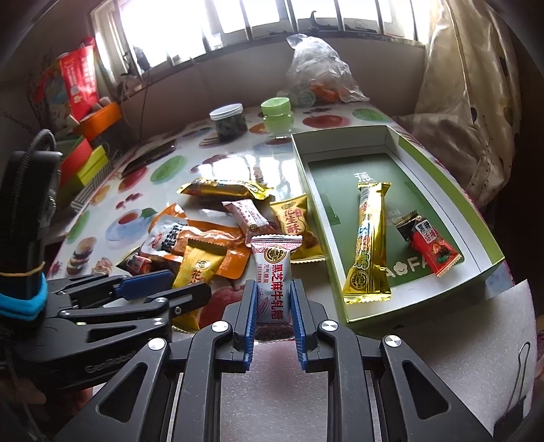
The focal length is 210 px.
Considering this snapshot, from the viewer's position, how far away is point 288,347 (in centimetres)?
12.1

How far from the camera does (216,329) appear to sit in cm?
7.6

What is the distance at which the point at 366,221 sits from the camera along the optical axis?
155 millimetres

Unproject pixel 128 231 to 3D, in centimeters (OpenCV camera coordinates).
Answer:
(-20.9, 0.0, 25.6)

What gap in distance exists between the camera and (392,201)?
0.190m

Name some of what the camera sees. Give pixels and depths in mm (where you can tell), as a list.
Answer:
- plastic bag (316,75): 386 mm
- long gold bar (369,238): 143 mm
- red-black plum packet (430,247): 131 mm
- green box (468,220)
- green jar (277,116): 321 mm
- white sesame nougat packet (274,272): 122 mm

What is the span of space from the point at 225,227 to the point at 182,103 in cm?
60.2

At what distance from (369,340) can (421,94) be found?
745 millimetres

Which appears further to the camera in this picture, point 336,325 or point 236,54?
point 236,54

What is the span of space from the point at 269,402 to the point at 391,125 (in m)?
0.439

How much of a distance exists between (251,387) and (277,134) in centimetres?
36.3

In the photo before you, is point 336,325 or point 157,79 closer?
point 336,325

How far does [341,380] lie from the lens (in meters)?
0.049

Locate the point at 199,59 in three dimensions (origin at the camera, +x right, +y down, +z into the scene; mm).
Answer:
(-226, -543, 464)

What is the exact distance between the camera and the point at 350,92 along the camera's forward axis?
370 millimetres

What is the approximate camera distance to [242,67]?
487mm

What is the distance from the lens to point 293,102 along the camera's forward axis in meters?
0.464
